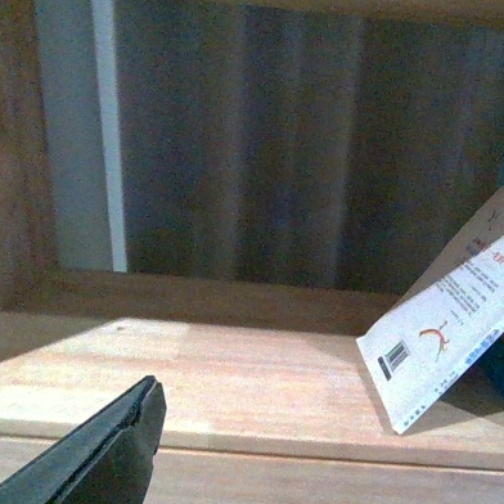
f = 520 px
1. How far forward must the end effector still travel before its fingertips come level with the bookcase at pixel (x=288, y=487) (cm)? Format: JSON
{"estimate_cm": 18.8}
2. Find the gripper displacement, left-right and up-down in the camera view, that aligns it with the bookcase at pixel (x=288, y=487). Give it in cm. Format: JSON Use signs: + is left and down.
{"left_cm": 3.3, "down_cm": 25.6}
